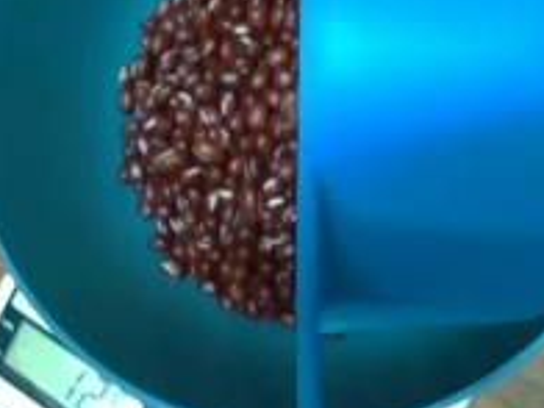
The camera sees the point at column 181, row 117 at a depth of 0.263 m.
Relative to the camera, the point at column 154, row 104 sits at a depth of 0.268 m.
The point at column 148, row 237 is at a depth of 0.264 m.
As the crow flies, the point at column 154, row 104 to the point at column 148, row 237 is 0.039 m.
A string stretched from the point at column 137, row 56 to the point at column 392, row 348 would measure 0.115 m.
